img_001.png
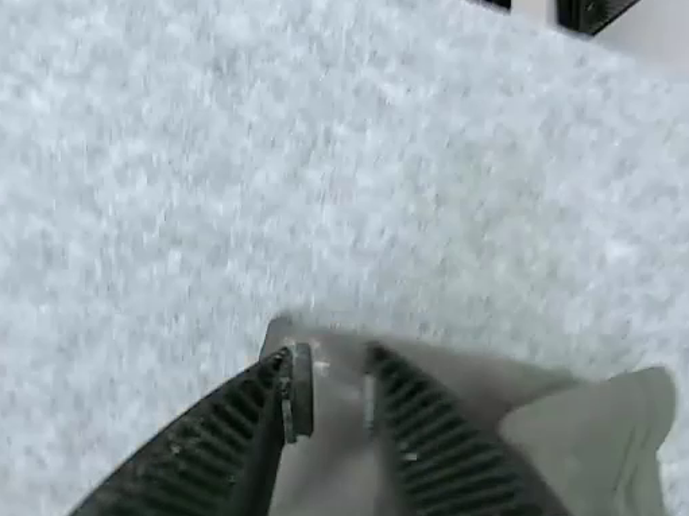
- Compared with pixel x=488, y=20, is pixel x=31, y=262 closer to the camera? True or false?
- True.
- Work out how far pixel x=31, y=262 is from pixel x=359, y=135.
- Around 11.9 cm.
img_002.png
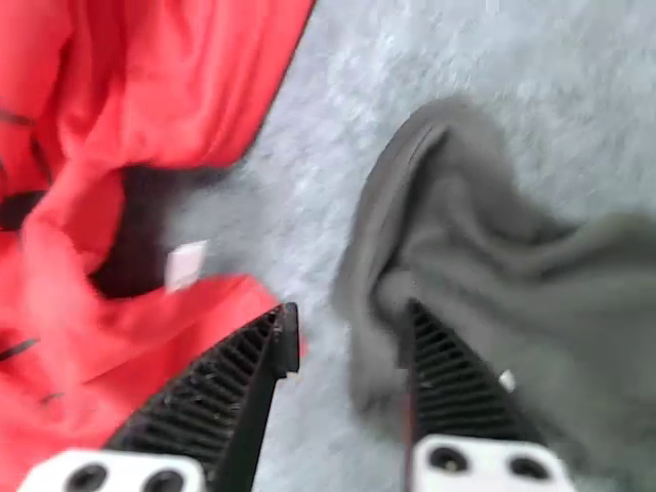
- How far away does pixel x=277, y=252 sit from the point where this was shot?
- Around 18.9 cm.
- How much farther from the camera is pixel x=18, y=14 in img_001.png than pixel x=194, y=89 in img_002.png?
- 4.4 cm.
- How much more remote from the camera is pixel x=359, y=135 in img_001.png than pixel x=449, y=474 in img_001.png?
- Around 13.8 cm.
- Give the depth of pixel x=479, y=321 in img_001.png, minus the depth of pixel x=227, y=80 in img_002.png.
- 6.1 cm.
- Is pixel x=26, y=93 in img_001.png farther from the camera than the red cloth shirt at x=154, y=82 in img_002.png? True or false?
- True.
